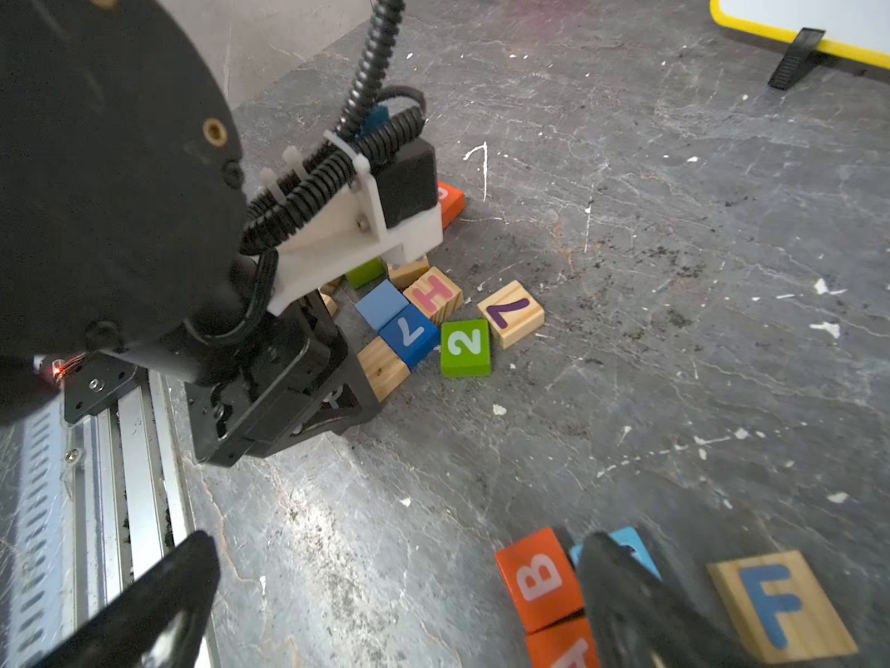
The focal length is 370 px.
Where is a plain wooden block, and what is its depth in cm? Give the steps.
Location: (514, 314)
Opposite edges: (498, 290), (526, 335)
Apparent span = √((526 − 498)² + (335 − 290)²) = 53 px
Real span ≈ 3.2 cm
Distance = focal length × real span / apparent span = 370 × 3.2 / 53 = 22.3 cm
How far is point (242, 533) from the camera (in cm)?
22.6
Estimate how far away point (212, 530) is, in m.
0.232
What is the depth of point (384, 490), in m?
0.214
